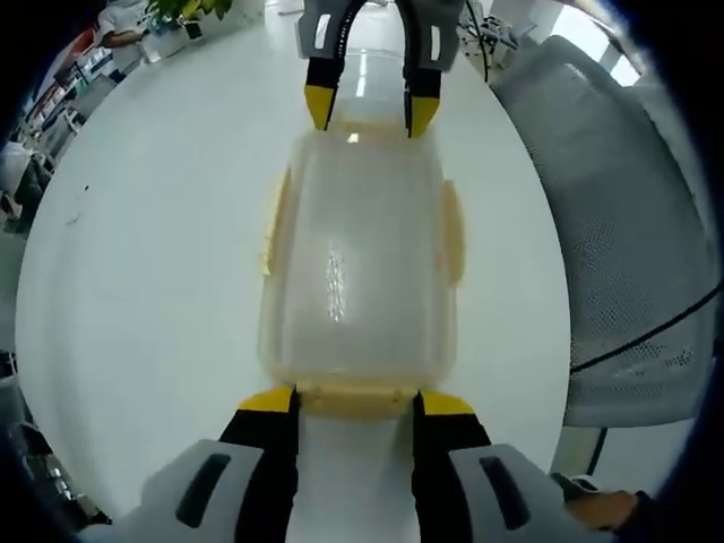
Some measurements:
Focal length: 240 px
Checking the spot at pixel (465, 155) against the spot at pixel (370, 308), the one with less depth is the spot at pixel (370, 308).
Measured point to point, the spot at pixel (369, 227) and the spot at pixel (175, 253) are 14 centimeters apart.
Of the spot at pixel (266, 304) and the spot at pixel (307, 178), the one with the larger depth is the spot at pixel (307, 178).
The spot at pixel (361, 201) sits 15 centimeters from the camera.
